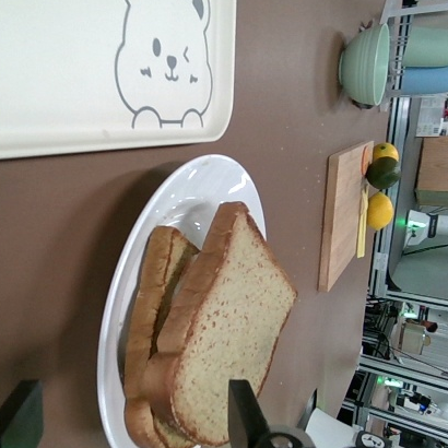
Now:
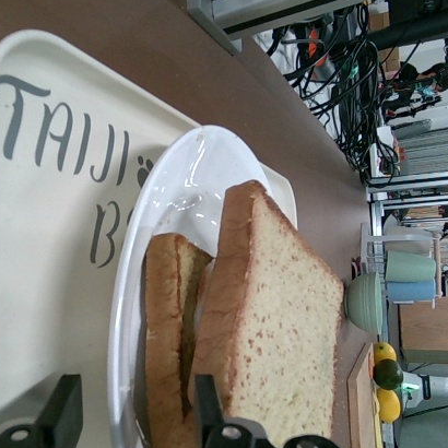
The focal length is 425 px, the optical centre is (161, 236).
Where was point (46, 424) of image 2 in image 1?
on the gripper
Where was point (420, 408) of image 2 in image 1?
[421, 245]
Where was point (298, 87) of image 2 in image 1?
out of view
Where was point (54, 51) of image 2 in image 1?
out of view
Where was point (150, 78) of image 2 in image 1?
out of view
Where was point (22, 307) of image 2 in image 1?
out of view
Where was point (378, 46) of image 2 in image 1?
out of view
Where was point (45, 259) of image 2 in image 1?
out of view
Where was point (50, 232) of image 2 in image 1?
out of view
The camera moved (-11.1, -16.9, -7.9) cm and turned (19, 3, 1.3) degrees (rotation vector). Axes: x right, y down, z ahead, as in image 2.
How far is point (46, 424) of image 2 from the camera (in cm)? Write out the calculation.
In image 1: it moves with the camera, so can't triangulate
Depth by eye ≈ 12.4 cm
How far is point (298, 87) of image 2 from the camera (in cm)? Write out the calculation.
In image 1: out of view, so can't triangulate
Depth by eye ≈ 60.2 cm
